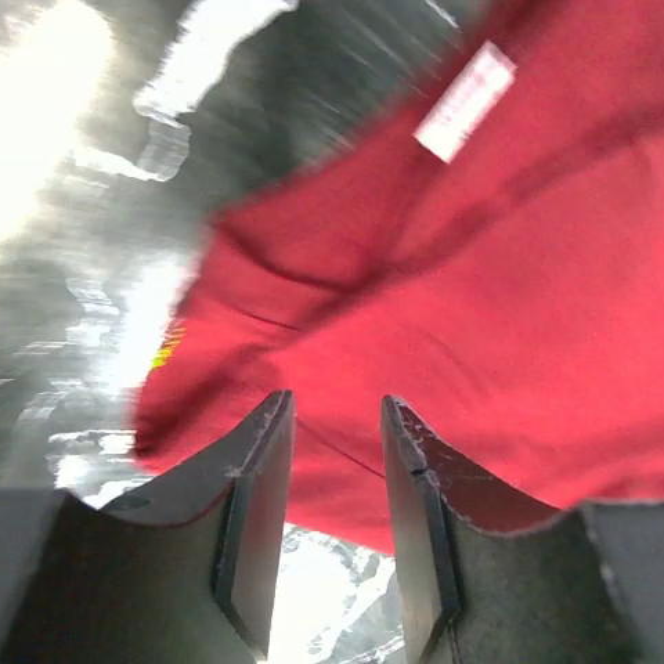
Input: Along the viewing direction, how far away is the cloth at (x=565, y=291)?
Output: 8.5 inches
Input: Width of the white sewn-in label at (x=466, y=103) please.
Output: 0.6 inches
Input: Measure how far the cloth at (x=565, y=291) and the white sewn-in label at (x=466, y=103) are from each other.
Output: 3.4 inches
